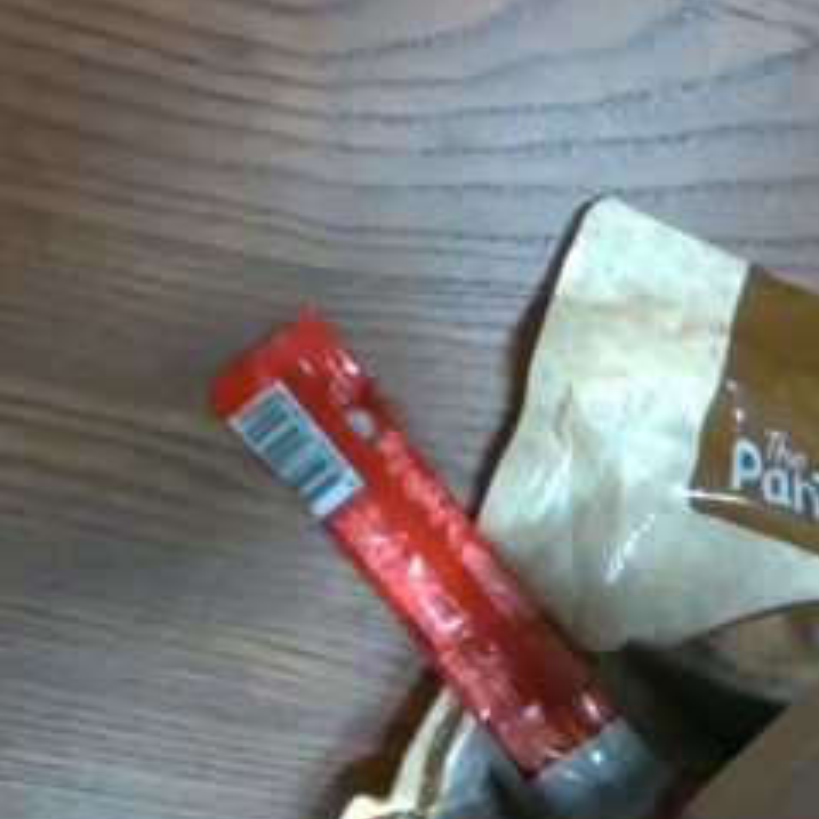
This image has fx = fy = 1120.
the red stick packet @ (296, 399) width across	1.1 inches
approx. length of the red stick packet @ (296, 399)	4.9 inches
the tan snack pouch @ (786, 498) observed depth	10.5 inches
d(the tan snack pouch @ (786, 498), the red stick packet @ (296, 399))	4.7 inches
